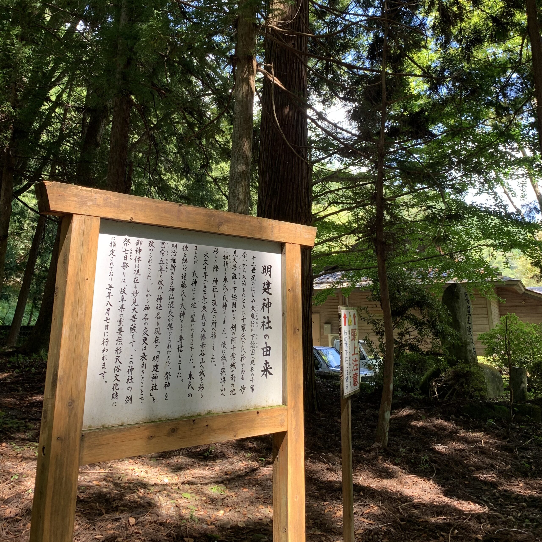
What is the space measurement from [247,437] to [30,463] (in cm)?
289

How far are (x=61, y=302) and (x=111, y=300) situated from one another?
21 centimetres

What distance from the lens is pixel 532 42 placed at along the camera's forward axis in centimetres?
542

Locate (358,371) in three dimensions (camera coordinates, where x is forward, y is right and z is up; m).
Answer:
(3.19, 0.68, -0.78)

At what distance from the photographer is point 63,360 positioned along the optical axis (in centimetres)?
179

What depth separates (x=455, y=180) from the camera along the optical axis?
22.6 feet

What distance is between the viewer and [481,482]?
446 centimetres

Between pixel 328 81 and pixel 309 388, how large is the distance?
4.21 meters

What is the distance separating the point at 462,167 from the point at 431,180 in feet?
2.43

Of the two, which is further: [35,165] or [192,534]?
[35,165]

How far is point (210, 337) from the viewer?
223 centimetres

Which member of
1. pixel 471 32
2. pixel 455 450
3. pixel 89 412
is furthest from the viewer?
pixel 471 32

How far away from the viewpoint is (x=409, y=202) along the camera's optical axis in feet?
27.0

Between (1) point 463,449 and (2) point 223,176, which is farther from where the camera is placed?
(2) point 223,176

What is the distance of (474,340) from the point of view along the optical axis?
14.8 meters

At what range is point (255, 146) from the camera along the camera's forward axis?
22.2ft

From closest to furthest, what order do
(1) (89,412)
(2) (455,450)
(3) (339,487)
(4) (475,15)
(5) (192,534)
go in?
(1) (89,412)
(5) (192,534)
(3) (339,487)
(2) (455,450)
(4) (475,15)

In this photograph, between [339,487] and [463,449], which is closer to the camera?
[339,487]

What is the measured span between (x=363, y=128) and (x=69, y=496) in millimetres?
5319

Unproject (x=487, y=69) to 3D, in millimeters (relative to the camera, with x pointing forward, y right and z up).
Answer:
(6586, 3468, 3215)

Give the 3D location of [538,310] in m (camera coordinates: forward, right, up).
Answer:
(15.40, 10.00, -1.47)

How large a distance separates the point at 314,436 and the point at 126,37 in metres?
5.68

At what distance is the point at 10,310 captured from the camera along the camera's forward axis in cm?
2702
